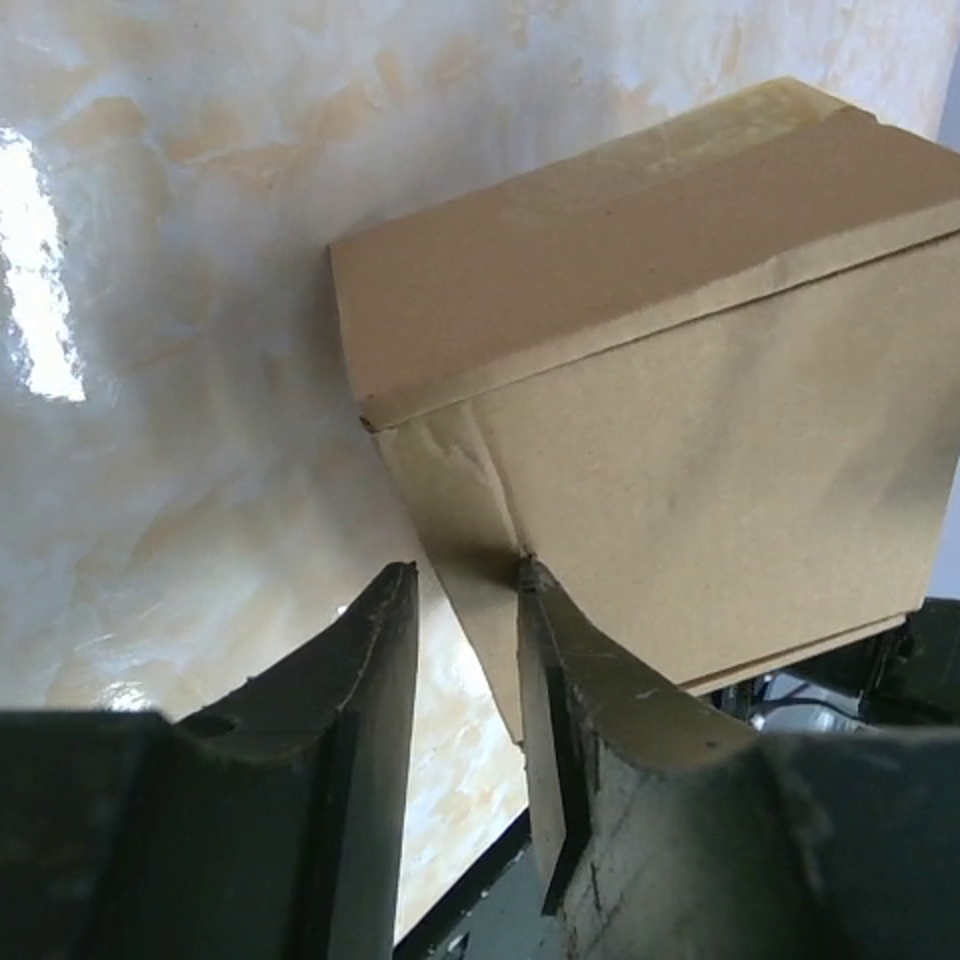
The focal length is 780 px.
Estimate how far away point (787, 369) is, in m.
0.128
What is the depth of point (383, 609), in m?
0.115
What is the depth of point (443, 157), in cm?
17.9
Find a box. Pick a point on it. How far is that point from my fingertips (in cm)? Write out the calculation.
Where the fingertips would meet: pixel (465, 582), depth ≈ 14.9 cm
Box: pixel (671, 365), depth ≈ 12.3 cm
Ahead = object depth - fingertip depth = 12.3 - 14.9 = -2.6 cm
Right of the fingertips ≈ 3.2 cm
Down from the fingertips ≈ -3.7 cm
Distance = √(ahead² + right² + down²) = √((-2.6)² + 3.2² + (-3.7)²) = 5.5 cm
